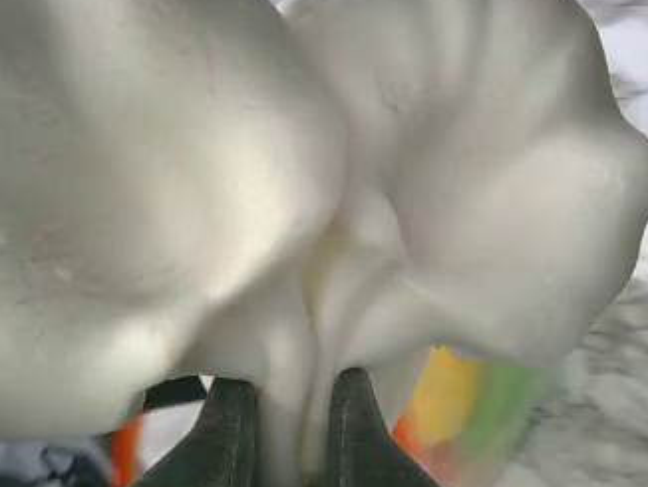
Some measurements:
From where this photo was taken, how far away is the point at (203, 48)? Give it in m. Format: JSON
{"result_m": 0.106}
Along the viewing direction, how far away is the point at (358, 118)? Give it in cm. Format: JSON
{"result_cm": 12.4}
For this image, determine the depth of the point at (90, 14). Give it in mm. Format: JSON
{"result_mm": 104}
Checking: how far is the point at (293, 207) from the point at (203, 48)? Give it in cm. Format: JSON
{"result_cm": 2.5}
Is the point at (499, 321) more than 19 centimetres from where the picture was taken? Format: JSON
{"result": false}
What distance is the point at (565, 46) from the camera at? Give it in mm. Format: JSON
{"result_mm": 136}
